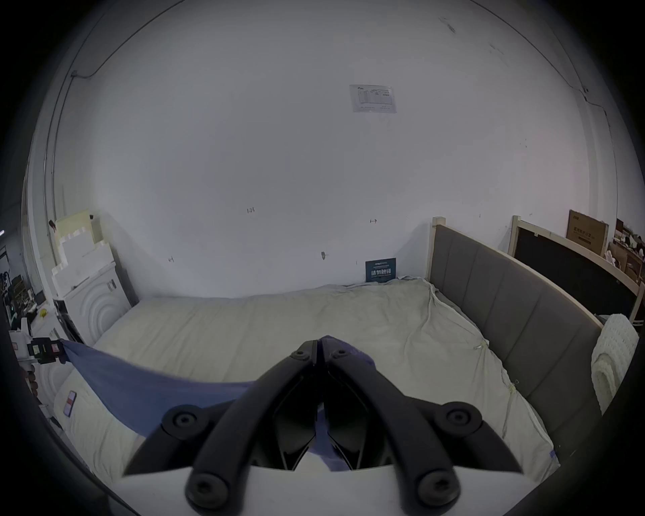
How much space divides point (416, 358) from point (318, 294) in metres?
0.575

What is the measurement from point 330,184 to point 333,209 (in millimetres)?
126

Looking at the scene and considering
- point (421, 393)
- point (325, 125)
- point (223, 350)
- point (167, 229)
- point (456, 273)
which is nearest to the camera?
point (421, 393)

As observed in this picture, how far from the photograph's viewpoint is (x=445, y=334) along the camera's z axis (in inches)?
22.04

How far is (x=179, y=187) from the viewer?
2.741 ft

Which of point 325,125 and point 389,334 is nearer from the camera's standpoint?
point 389,334

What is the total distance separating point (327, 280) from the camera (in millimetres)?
1060

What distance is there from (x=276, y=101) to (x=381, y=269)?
1.053m

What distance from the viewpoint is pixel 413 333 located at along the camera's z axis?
2.006 feet

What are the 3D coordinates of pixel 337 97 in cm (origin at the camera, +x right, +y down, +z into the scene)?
(7.2, -78.0, 71.0)

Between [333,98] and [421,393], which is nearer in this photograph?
[421,393]

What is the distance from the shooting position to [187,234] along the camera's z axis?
0.937 meters

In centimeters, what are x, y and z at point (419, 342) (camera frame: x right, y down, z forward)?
(33.3, 28.9, 56.6)

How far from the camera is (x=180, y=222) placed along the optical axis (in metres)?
0.909

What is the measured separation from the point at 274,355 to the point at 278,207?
0.670 meters

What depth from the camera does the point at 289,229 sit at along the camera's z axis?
0.951 m

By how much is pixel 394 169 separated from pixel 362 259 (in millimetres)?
500

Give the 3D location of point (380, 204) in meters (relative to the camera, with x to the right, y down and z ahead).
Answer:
(0.291, -0.273, 0.914)

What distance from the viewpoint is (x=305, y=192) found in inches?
34.92

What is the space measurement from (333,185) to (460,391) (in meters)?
0.954

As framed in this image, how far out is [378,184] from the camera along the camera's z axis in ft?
2.878

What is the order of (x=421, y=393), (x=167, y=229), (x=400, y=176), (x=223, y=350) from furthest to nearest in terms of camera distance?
(x=167, y=229) > (x=400, y=176) > (x=223, y=350) > (x=421, y=393)

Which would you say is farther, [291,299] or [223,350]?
[291,299]
